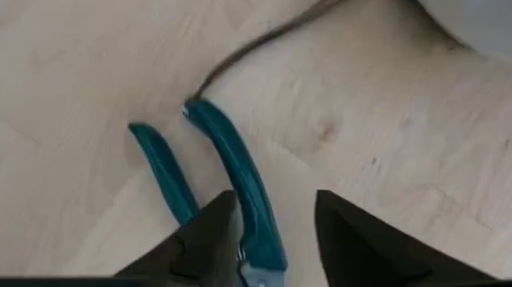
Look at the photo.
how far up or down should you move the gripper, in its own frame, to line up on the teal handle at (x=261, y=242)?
down by 5.5 cm
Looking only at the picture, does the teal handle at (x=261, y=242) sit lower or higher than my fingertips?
lower
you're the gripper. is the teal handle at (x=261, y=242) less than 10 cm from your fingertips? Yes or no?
yes
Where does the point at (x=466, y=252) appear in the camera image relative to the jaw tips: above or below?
below
